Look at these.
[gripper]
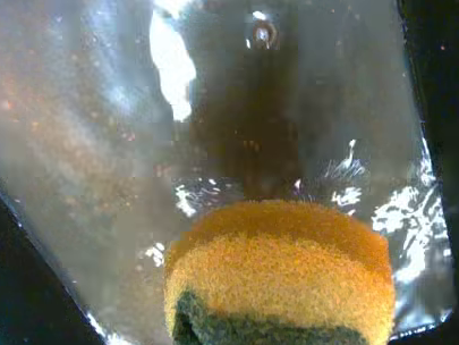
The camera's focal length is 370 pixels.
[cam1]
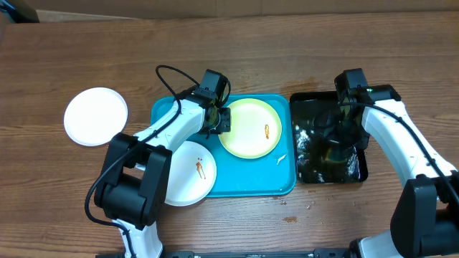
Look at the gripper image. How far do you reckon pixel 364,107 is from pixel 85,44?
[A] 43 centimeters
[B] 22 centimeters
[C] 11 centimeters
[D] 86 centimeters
C
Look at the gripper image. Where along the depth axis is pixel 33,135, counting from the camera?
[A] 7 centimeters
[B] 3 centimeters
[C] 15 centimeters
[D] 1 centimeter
C
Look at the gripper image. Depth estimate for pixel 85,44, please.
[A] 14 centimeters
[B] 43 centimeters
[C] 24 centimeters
A
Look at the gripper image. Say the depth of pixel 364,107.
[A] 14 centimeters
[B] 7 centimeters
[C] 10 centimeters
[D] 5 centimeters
A
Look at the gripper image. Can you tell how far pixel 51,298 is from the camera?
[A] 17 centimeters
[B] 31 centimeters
A
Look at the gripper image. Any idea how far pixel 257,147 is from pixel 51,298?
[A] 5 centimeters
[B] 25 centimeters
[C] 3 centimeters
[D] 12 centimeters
D
